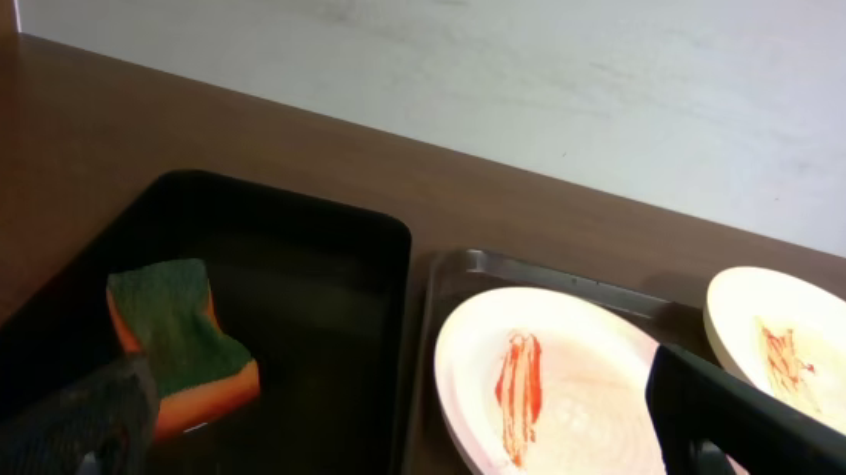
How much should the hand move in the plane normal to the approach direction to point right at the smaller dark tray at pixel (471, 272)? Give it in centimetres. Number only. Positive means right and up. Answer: +5.4, -16.3
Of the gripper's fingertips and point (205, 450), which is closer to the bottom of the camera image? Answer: point (205, 450)
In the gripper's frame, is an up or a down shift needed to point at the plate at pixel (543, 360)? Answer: down
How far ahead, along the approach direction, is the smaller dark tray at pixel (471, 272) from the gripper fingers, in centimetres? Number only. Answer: 27.3
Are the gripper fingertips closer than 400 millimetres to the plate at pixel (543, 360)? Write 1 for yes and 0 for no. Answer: 1
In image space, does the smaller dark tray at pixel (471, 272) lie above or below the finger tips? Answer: above
